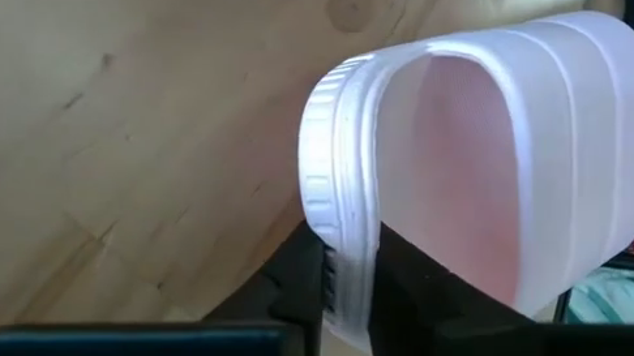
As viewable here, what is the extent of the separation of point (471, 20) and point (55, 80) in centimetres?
17.9

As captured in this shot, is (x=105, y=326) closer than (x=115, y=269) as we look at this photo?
Yes

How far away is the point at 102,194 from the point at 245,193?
0.035 m

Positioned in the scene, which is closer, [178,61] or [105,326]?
[105,326]

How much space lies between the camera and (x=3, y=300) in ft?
0.238

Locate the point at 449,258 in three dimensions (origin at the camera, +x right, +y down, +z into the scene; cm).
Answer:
(4.2, 2.5, 13.4)

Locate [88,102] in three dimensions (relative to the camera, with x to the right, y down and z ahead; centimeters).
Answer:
(-4.5, -1.5, 8.2)

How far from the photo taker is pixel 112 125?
8.5 centimetres

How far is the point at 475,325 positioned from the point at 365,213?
3.6 centimetres

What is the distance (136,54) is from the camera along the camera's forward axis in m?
0.088

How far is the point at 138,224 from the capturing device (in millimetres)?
89

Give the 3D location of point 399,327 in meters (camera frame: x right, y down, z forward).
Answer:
(0.015, 0.026, 0.075)

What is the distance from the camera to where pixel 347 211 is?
0.090 meters

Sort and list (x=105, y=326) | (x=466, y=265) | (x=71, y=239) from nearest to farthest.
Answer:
1. (x=105, y=326)
2. (x=71, y=239)
3. (x=466, y=265)

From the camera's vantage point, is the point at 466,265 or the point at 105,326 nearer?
the point at 105,326

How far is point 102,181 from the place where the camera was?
8.4 cm

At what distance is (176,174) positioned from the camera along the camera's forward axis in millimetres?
95

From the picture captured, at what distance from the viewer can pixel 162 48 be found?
0.092m

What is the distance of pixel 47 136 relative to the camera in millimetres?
77

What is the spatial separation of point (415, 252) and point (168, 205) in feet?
0.177

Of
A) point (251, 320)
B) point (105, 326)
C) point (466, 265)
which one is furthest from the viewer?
point (466, 265)

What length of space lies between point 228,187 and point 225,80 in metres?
0.026

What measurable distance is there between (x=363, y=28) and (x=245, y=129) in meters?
0.061
